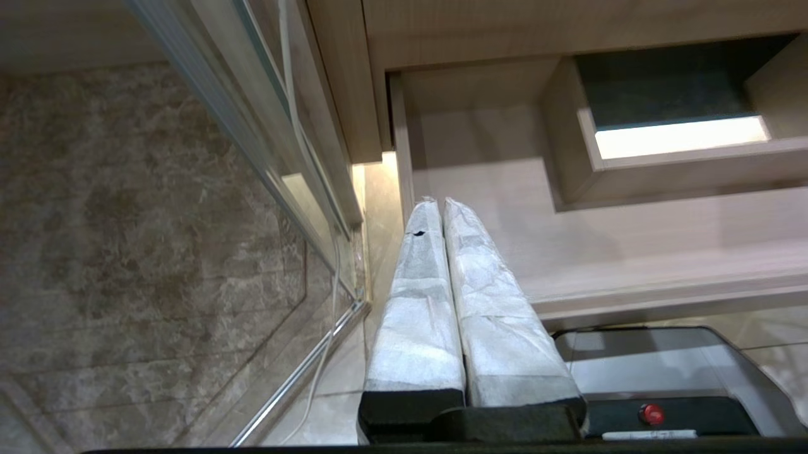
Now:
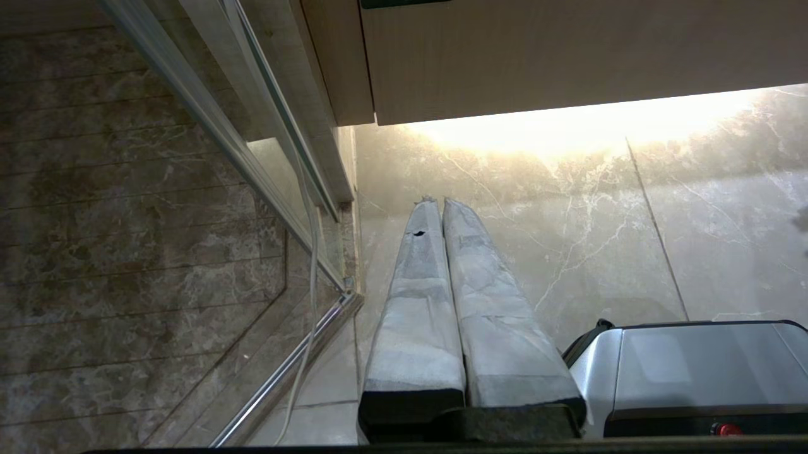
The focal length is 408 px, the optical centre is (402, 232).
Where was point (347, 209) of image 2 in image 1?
[357, 229]
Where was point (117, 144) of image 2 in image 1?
[158, 170]
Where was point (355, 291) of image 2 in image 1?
[365, 299]
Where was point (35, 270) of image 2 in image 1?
[93, 280]
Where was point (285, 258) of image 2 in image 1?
[305, 270]
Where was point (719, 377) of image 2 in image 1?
[650, 370]
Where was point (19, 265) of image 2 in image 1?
[79, 275]
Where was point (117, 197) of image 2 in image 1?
[160, 217]
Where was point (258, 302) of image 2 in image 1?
[283, 308]
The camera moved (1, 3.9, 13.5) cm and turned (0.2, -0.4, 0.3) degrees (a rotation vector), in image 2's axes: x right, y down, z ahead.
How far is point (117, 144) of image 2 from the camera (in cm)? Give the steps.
Same point in image 1: (158, 170)
Lens distortion: small
Without the rotation = (158, 170) rotated by (-0.2, 0.4, -0.3) degrees = (162, 173)
Disparity in x = 162 - 117 = 45 px
Pixels from centre = 162 - 402 = -240 px
Depth = (focal length * move right - pixels from centre * move ahead) / disparity = (408 * 1 - (-240) * 13.5) / 45 = (408 - (-3240)) / 45 = 3648 / 45 = 81.1 cm
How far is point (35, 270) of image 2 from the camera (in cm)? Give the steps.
Same point in image 1: (93, 280)
Lens distortion: small
Without the rotation = (93, 280) rotated by (-0.2, 0.4, -0.3) degrees = (98, 283)
Disparity in x = 98 - 35 = 63 px
Pixels from centre = 98 - 402 = -304 px
Depth = (focal length * move right - pixels from centre * move ahead) / disparity = (408 * 1 - (-304) * 13.5) / 63 = (408 - (-4104)) / 63 = 4512 / 63 = 71.6 cm
